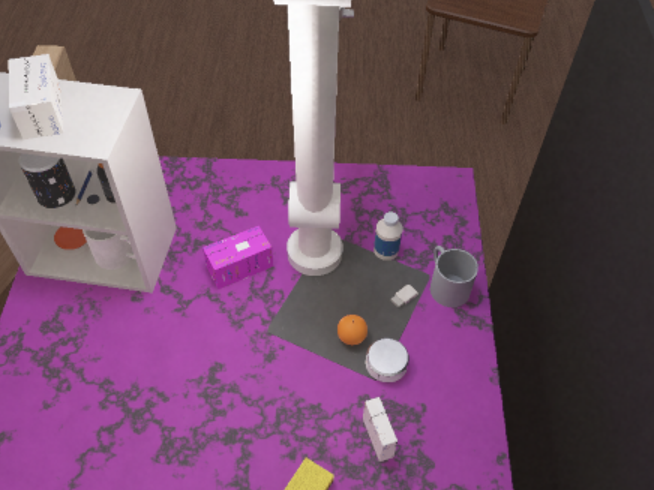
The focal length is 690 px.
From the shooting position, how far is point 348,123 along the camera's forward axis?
2.92 meters

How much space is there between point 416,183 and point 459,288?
0.37 m

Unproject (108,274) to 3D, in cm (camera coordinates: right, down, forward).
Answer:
(-46.9, 6.5, 149.3)

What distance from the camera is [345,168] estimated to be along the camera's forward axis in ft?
5.62

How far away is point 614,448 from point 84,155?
3.376ft

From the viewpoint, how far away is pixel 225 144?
2834 mm

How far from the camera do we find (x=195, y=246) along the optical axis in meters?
1.56

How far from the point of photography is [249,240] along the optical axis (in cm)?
147.8

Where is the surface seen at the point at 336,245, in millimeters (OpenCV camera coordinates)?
(22, 0, 1521)

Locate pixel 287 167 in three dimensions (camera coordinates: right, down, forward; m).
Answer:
(-0.098, -0.192, 1.711)

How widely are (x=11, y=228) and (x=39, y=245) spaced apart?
0.420 ft

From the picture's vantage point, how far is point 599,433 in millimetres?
1241

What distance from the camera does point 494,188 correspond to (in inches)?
106.85

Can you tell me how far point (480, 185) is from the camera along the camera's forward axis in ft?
8.93

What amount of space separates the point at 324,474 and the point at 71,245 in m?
0.76

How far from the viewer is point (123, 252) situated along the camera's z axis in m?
1.48

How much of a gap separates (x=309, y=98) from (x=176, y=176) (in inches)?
27.40
